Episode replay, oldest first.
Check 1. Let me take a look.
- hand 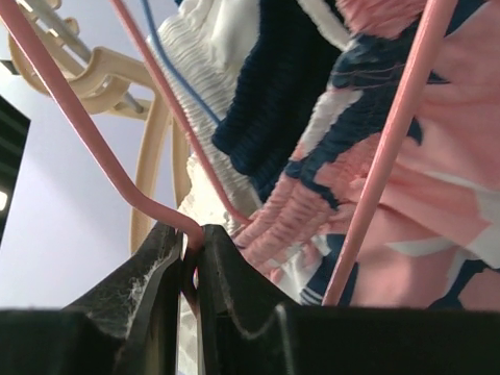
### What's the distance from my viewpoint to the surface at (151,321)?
About 0.071 metres.

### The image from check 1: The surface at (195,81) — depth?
0.274 metres from the camera.

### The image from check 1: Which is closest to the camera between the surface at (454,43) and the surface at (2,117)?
Looks like the surface at (454,43).

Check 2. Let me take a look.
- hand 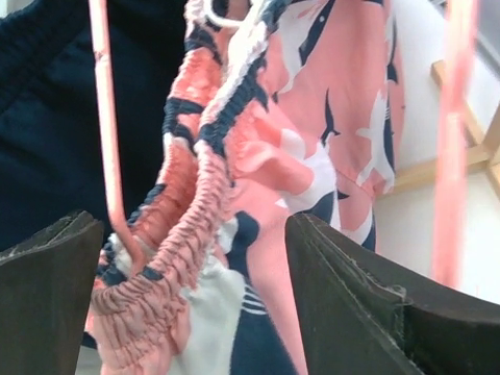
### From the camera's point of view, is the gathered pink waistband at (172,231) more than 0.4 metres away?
no

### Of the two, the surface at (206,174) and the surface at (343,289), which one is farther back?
My answer is the surface at (206,174).

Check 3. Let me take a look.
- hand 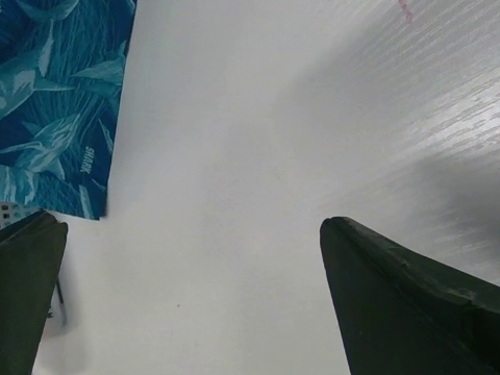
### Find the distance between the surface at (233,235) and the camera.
Estimated at 0.258 metres.

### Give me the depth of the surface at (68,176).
Approximately 0.369 metres.

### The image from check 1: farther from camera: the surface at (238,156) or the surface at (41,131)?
The surface at (41,131) sits farther back.

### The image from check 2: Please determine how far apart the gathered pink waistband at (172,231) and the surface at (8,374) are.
Looks like 0.093 metres.

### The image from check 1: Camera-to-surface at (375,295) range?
Its depth is about 0.198 metres.

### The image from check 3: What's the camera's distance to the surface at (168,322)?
About 0.333 metres.

